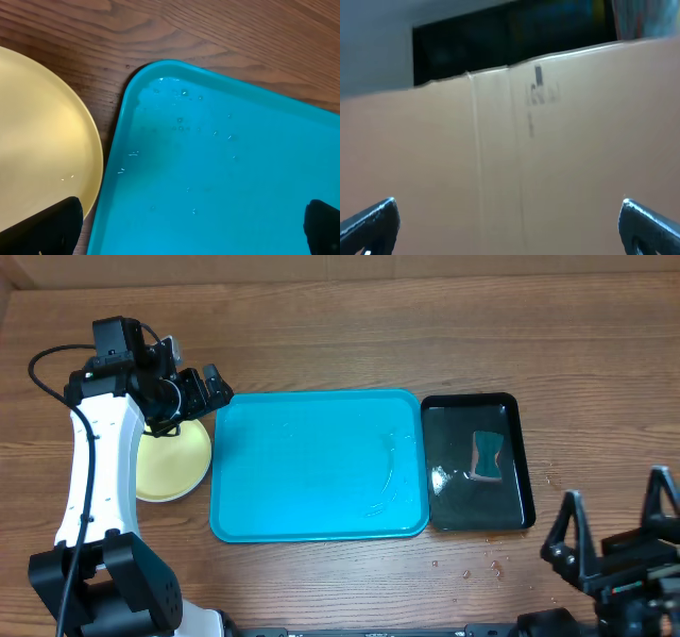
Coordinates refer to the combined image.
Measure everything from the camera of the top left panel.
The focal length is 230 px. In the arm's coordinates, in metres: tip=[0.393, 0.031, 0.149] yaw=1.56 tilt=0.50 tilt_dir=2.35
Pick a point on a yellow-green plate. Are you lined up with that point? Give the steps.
Yellow-green plate: at (24, 135)
Where the gripper would land: (139, 144)
Offset right in the image ≈ -0.100 m
Offset up in the image ≈ 0.014 m
Image right, in the arm's axes = (cos(yaw), sin(yaw)) = (cos(1.56), sin(1.56)) = (0.011, 1.000)
Image up, in the arm's axes = (-sin(yaw), cos(yaw)) = (-1.000, 0.011)
Move = offset right × image right + offset up × image up = -0.100 × (0.011, 1.000) + 0.014 × (-1.000, 0.011) = (-0.015, -0.100) m
Target = tip + move = (0.393, 0.031) + (-0.015, -0.100) = (0.378, -0.069) m
Length of the move = √((-0.015)² + (-0.100)²) = 0.101 m
Lined up (within 0.02 m)? 0.101 ≥ 0.02, so no
